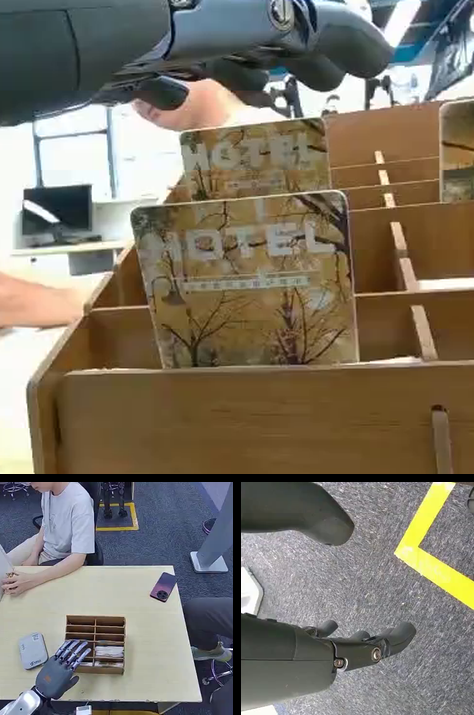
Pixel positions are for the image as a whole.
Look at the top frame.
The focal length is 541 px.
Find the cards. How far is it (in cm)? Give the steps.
Position in the image: (250, 279)
Edge pixels: (145, 289), (351, 275)
Apparent span = √((351 - 145)² + (289 - 275)²) = 206 px
Physical span ≈ 5.0 cm
Depth = focal length × physical span / apparent span = 541 × 5.0 / 206 = 13.1 cm
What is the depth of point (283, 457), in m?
0.119
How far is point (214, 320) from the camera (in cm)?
13.2
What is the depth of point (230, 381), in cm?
12.1
